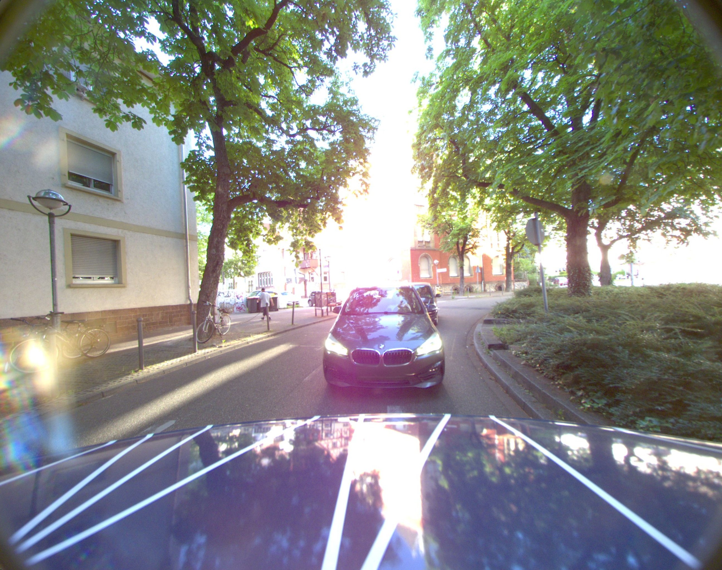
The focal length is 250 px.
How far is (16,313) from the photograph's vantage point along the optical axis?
21.7 ft

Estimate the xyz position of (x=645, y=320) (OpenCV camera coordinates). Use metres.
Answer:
(4.08, 0.46, 3.66)

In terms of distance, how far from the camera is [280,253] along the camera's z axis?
4524cm

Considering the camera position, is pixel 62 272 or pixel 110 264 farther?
pixel 110 264

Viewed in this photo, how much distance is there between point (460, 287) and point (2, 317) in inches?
1089

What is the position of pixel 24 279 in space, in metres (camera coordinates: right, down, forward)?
(-9.01, -0.23, 6.76)

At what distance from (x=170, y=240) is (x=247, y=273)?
20732 mm

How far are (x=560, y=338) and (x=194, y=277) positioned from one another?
42.4ft

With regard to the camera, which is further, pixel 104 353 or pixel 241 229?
pixel 241 229

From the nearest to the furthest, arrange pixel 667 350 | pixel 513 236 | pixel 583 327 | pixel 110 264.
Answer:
pixel 667 350 → pixel 583 327 → pixel 110 264 → pixel 513 236

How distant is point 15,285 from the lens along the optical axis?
6.60 meters

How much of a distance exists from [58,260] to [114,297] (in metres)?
1.71

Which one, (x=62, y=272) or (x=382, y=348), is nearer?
(x=382, y=348)

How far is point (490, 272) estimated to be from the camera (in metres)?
31.4

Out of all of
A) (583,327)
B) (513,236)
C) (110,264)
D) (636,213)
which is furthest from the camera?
(513,236)

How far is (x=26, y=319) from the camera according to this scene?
6.77 m

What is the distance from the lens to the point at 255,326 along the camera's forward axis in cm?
1101

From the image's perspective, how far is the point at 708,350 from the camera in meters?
2.72

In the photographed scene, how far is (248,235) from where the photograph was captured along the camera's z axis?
1223 cm

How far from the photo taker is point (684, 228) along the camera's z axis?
48.0 feet

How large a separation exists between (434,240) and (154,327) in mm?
25635

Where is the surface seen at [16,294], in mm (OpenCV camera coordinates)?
(-9030, 186, 6607)

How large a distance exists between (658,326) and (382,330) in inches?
144
